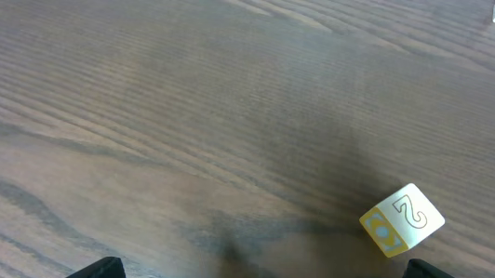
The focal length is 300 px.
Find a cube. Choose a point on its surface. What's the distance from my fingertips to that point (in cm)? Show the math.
Where the fingertips would meet: pixel (257, 274), depth ≈ 9.5 cm
Cube: pixel (404, 218), depth ≈ 17.1 cm
Ahead = object depth − fingertip depth = 17.1 − 9.5 = 7.6 cm
Right of the fingertips ≈ 8.3 cm
Down from the fingertips ≈ -0.4 cm
Total distance = √(ahead² + right² + down²) = √(7.6² + 8.3² + (-0.4)²) = 11.3 cm
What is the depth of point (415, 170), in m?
0.22
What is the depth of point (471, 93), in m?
0.26
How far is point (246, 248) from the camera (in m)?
0.19
